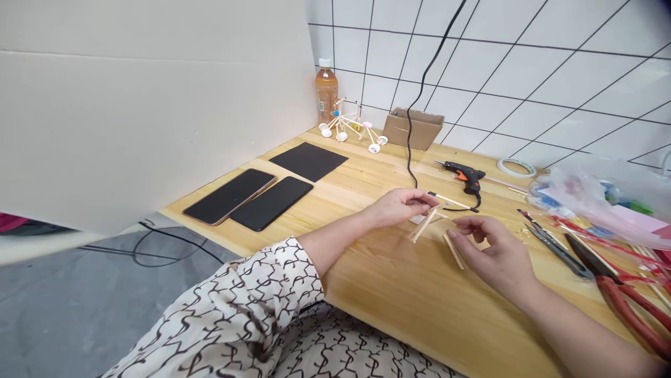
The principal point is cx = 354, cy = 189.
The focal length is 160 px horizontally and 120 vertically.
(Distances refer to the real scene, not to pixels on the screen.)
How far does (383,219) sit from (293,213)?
184 millimetres

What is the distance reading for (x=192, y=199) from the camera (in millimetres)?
316

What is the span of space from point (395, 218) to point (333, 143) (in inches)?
14.71

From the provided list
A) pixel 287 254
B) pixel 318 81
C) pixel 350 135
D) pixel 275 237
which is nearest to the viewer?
pixel 287 254

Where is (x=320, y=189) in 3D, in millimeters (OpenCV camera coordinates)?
(-75, 0, 364)

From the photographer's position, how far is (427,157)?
1.566 ft

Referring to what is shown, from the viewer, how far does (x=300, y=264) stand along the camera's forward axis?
0.196 metres

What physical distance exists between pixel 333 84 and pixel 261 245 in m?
0.521

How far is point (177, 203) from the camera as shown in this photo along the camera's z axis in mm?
315

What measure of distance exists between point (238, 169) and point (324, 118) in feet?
1.064

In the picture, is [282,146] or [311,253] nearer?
[311,253]

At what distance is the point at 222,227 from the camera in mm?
286

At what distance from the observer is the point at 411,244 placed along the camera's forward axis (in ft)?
0.930

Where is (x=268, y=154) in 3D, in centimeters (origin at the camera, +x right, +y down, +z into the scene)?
(-23.2, -12.3, 44.0)

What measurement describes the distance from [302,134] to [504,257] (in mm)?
569

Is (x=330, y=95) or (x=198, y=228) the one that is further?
(x=330, y=95)

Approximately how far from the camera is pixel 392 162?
44.4 cm

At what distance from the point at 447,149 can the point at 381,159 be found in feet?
0.779

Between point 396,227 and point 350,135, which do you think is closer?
point 396,227

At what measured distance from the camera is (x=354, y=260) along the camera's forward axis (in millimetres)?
260

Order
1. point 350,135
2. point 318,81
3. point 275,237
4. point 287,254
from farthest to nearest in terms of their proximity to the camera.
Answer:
point 350,135 > point 318,81 > point 275,237 > point 287,254

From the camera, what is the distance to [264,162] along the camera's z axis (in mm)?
408

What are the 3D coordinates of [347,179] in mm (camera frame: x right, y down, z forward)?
(-17, -32, 391)
